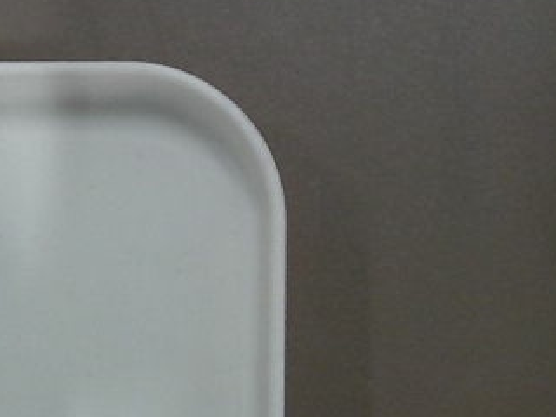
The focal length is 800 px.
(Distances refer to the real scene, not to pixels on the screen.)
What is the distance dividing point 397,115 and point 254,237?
43 millimetres

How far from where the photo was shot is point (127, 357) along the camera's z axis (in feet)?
0.612

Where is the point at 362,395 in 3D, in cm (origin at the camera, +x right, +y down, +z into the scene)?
(1.9, 4.3, 18.8)

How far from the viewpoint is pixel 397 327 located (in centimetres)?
18.9

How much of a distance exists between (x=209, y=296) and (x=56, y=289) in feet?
0.119

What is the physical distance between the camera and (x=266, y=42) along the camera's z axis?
18.9 centimetres

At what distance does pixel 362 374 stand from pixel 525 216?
2.03 inches

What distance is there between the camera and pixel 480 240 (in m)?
0.189

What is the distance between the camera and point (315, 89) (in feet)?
0.620

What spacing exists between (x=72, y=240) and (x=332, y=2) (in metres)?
0.083

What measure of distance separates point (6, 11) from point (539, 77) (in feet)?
0.414

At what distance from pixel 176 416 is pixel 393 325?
0.178 feet

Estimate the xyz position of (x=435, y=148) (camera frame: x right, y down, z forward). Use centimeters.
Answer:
(3.6, -1.4, 18.9)

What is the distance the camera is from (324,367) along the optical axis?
0.617 ft

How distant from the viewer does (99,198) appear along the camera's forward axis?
18.7cm

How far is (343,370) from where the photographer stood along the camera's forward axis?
0.618 feet

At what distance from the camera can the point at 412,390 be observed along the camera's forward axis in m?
0.189

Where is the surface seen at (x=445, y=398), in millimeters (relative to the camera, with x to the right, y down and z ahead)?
(37, 43, 189)
